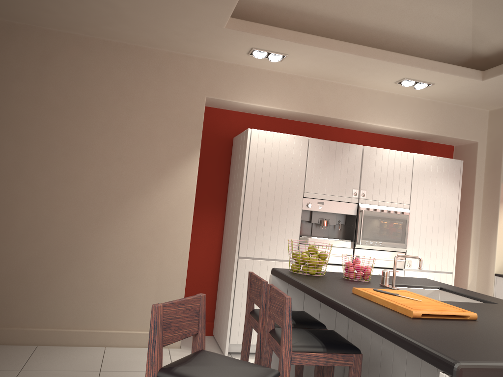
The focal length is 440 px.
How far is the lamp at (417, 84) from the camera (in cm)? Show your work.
Opposite edges: (395, 82), (433, 84)
True span ≈ 41.2 cm
Span in the image = √((433 - 395)² + (84 - 82)²) = 38 px
Depth = focal length · true span / span in the image = 440 · 41.2 / 38 = 477.1 cm
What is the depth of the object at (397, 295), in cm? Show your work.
Opposite edges: (372, 289), (421, 300)
True span ≈ 28.2 cm
Span in the image = √((421 - 372)² + (300 - 289)²) = 50 px
Depth = focal length · true span / span in the image = 440 · 28.2 / 50 = 248.2 cm
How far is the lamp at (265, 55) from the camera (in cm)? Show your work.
Opposite edges: (249, 52), (283, 59)
True span ≈ 34.0 cm
Span in the image = √((283 - 249)² + (59 - 52)²) = 35 px
Depth = focal length · true span / span in the image = 440 · 34.0 / 35 = 427.4 cm
